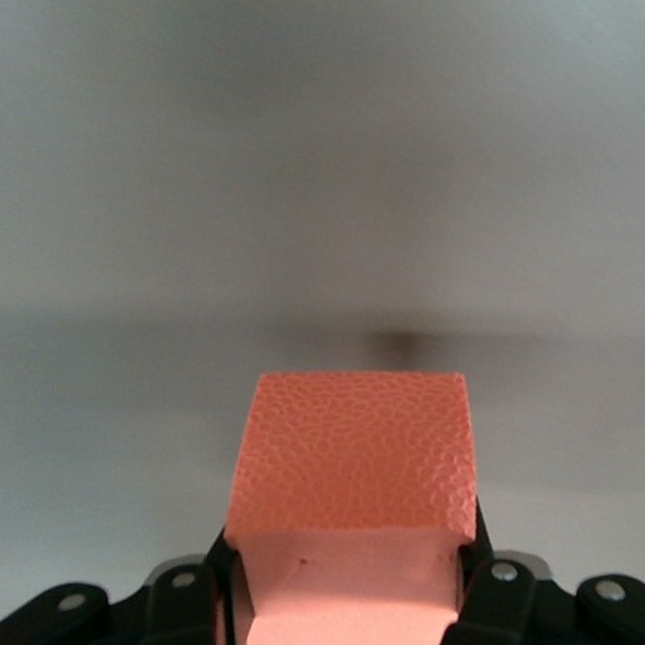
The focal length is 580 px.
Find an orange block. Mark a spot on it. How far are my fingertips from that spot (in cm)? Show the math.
Where the fingertips would meet: at (358, 521), depth ≈ 16.4 cm
Orange block: at (351, 518), depth ≈ 12.6 cm
Ahead = object depth - fingertip depth = 12.6 - 16.4 = -3.8 cm
Right of the fingertips ≈ 0.1 cm
Down from the fingertips ≈ -1.4 cm
Straight-line distance = √(ahead² + right² + down²) = √((-3.8)² + 0.1² + (-1.4)²) = 4.1 cm
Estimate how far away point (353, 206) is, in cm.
19.7
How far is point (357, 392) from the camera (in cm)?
15.7
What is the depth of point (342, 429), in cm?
14.7
